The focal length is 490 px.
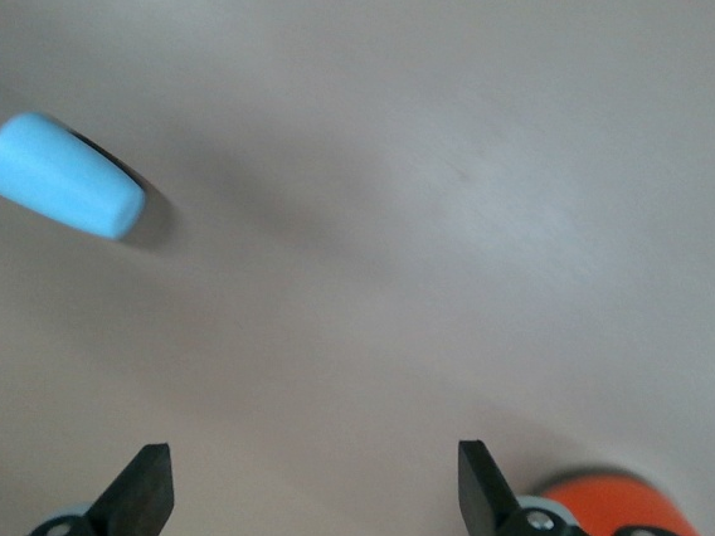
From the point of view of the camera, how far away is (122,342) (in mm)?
490

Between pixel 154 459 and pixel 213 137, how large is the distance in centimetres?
35.8

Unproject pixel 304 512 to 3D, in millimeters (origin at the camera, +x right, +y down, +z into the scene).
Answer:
(-58, 266, 524)

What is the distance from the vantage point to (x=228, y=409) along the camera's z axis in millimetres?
500

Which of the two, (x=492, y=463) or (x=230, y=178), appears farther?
(x=230, y=178)

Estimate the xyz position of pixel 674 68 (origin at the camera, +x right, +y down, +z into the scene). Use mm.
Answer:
(263, -166, 407)

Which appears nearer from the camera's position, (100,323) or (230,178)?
(230,178)

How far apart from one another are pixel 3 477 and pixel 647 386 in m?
0.691

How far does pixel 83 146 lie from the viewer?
0.414 metres

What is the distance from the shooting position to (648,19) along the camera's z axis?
15.74 inches

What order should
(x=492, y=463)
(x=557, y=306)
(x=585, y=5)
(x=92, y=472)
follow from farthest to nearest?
(x=92, y=472)
(x=557, y=306)
(x=585, y=5)
(x=492, y=463)

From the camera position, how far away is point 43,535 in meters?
0.100

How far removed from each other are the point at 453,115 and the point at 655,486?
1.389 ft

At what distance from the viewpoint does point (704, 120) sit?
0.415 m

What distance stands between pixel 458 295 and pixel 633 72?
9.40 inches

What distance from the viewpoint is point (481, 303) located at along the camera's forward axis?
0.462 metres

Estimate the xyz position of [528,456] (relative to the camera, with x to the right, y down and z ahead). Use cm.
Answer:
(17.3, 19.2, 49.5)

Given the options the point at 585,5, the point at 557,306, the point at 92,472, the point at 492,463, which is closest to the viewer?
the point at 492,463

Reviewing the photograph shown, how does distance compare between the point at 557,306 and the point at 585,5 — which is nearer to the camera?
the point at 585,5

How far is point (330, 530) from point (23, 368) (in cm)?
37.1

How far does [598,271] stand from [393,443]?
10.28 inches

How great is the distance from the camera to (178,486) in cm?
52.2

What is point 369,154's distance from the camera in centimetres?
43.6
